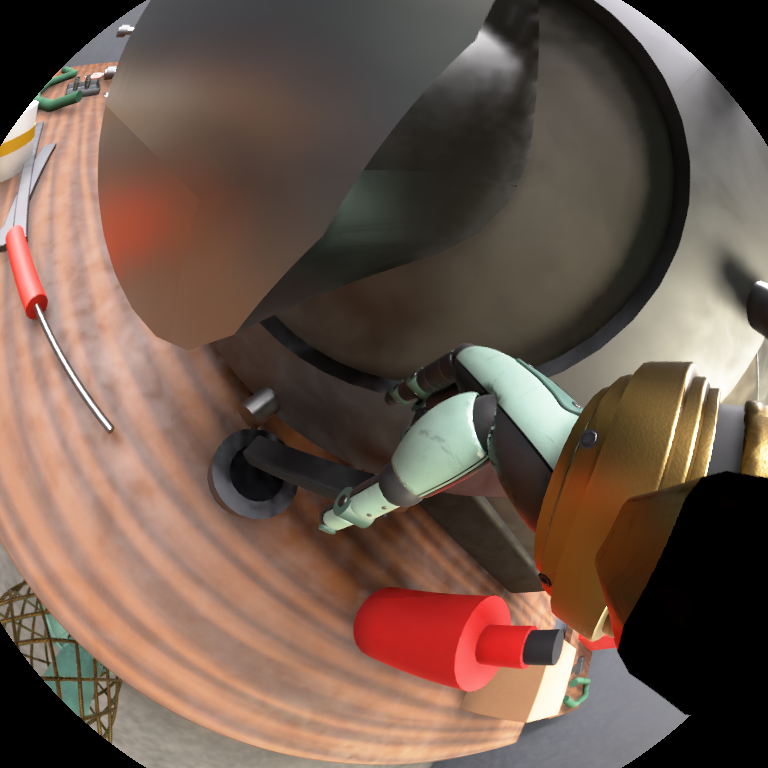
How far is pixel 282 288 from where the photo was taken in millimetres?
38

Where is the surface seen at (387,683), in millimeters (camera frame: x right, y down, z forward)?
(5, 436, 222)

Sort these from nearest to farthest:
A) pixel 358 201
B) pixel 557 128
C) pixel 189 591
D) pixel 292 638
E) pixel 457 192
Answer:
pixel 358 201 → pixel 457 192 → pixel 557 128 → pixel 189 591 → pixel 292 638

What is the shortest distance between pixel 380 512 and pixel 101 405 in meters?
0.307

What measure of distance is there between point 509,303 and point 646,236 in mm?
100

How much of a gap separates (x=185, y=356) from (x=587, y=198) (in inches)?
15.61

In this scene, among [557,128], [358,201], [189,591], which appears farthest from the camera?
[189,591]

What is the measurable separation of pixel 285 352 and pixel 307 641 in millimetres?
331

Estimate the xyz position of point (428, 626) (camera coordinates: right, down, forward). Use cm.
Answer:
(4.5, 24.7, 19.7)

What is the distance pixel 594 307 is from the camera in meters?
0.121

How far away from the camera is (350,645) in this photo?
23.4 centimetres

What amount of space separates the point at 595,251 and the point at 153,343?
1.365ft

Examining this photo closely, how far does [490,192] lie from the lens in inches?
2.69

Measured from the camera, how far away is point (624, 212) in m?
0.084

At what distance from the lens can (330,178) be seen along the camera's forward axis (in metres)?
0.023

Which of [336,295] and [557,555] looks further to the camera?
[336,295]

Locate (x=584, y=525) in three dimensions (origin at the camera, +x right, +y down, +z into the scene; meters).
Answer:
(0.030, 0.021, 0.029)

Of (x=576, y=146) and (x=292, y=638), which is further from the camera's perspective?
(x=292, y=638)

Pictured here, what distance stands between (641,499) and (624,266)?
0.512 ft

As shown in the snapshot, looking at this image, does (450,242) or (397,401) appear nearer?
(450,242)

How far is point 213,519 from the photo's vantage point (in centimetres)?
22.1

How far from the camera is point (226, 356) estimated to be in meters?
0.279

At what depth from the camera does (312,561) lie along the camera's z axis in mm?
270
